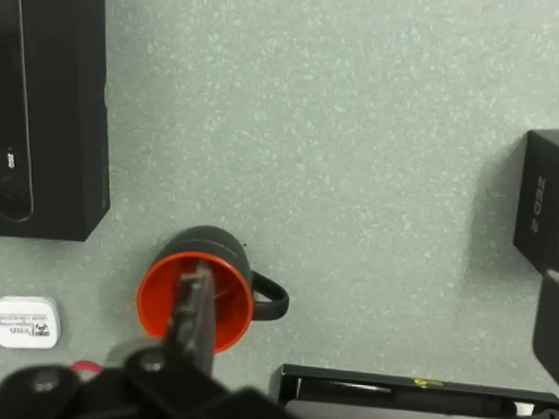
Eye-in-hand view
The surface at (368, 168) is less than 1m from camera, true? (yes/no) Yes.
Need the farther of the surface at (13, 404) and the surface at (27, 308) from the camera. The surface at (27, 308) sits farther back.
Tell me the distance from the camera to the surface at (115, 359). Looks like 0.570m.
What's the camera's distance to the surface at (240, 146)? It's 0.508m away.
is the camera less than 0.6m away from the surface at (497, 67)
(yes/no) Yes.
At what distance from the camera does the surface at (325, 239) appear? Estimated at 0.531m.
